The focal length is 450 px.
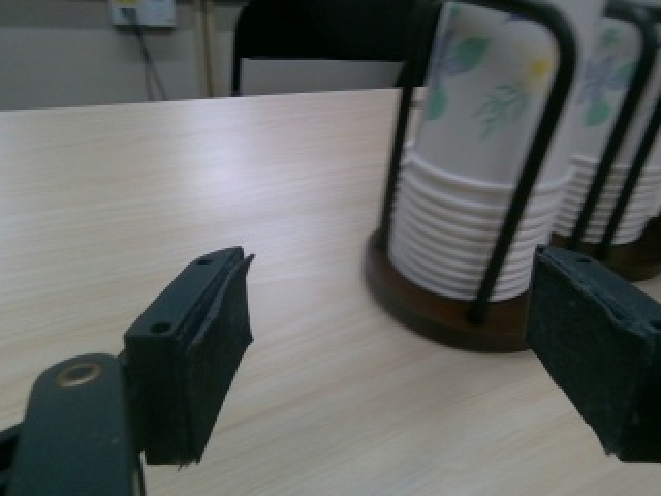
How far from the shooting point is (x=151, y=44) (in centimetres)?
134.9

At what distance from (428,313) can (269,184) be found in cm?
16.9

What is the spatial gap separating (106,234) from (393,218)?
158mm

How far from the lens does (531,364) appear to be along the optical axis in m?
0.18

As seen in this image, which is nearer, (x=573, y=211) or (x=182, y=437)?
(x=182, y=437)

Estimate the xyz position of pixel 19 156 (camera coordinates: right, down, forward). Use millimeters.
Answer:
(-229, -68, 335)

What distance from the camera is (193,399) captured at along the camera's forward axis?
0.07 m

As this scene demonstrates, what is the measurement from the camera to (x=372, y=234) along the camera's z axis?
245 mm

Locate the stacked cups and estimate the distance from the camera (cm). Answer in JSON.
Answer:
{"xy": [480, 156], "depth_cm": 16.8}

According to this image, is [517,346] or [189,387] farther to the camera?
[517,346]

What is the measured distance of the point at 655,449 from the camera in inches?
2.69

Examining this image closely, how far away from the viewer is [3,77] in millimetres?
1226

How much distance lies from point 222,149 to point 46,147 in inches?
5.19

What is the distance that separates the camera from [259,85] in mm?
1513

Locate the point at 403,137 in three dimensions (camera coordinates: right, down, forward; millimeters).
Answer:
(33, -49, 198)

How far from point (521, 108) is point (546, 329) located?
96 millimetres

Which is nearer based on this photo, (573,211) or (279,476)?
(279,476)

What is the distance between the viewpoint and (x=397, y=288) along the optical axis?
203 mm
